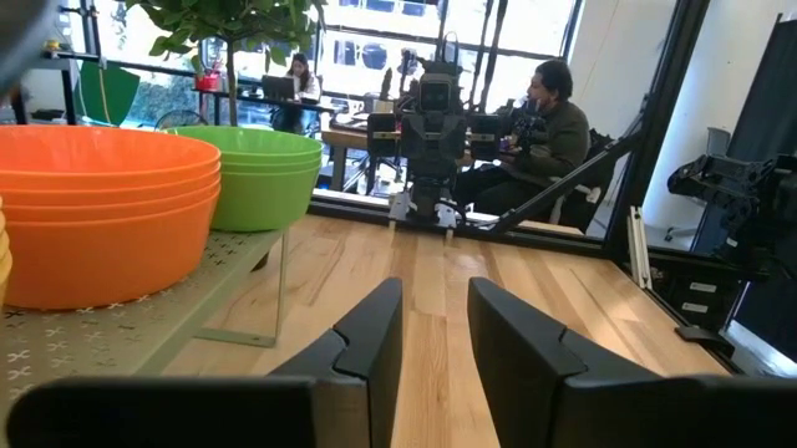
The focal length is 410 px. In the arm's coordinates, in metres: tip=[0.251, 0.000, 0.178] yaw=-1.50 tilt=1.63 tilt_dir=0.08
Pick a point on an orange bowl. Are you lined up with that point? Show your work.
Orange bowl: at (95, 263)
Going straight down, the gripper lands: below the picture
Offset right in the picture ≈ -0.134 m
Offset up in the picture ≈ 0.055 m
Picture right, in the arm's axes = (cos(yaw), sin(yaw)) = (cos(-1.50), sin(-1.50)) = (0.071, -0.997)
Picture up, in the arm's axes = (-sin(yaw), cos(yaw)) = (0.997, 0.071)
Move = offset right × picture right + offset up × picture up = -0.134 × (0.071, -0.997) + 0.055 × (0.997, 0.071) = (0.045, 0.138) m
New position = tip + move = (0.251, 0.000) + (0.045, 0.138) = (0.296, 0.138) m
Length of the move = √(0.045² + 0.138²) = 0.145 m
Lined up (within 0.02 m)? 0.145 ≥ 0.02, so no
